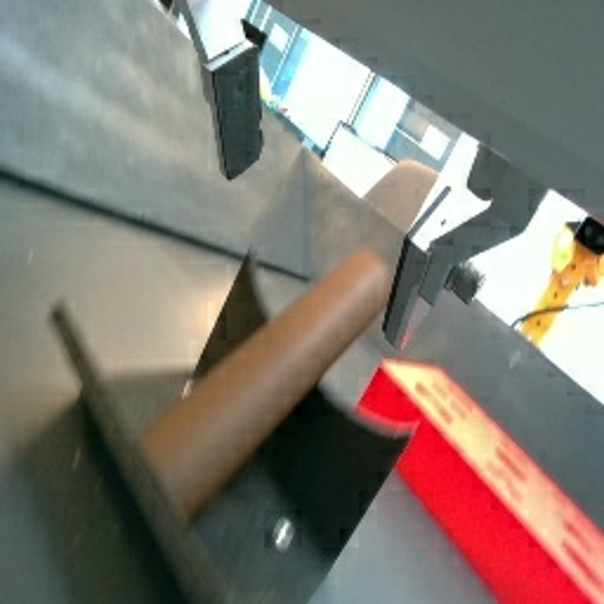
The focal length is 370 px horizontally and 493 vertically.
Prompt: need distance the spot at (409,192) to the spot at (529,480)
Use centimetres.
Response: Roughly 130.0 cm

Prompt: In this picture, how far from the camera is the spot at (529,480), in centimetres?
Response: Roughly 38.1 cm

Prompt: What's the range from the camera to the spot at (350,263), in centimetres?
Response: Roughly 21.7 cm

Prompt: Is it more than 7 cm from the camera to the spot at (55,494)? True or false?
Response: True

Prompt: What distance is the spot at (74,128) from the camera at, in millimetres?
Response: Roughly 308 mm

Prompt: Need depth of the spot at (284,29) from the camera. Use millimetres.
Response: Roughly 4316 mm

